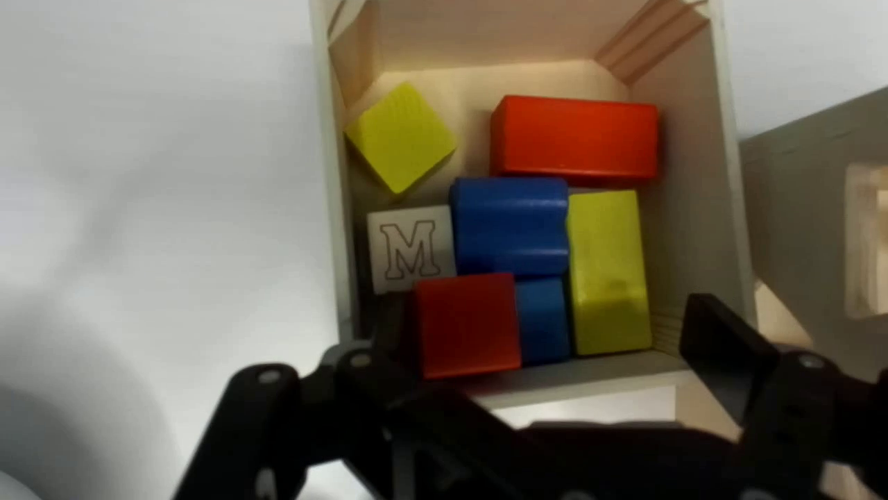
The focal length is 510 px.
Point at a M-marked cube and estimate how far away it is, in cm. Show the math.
Position in the image: (412, 248)
Edges: (369, 254), (452, 245)
Size in the image = √((452 − 369)² + (254 − 245)²) = 83 px
Actual size ≈ 3.0 cm
Distance = focal length × actual size / size in the image = 510 × 3.0 / 83 = 18.4 cm
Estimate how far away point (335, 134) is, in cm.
15.9
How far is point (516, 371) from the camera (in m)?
0.18
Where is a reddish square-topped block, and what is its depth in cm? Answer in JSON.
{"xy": [468, 326], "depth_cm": 17.0}
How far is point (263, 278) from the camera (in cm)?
20.6
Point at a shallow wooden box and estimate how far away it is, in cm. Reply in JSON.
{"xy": [694, 209], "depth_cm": 18.4}
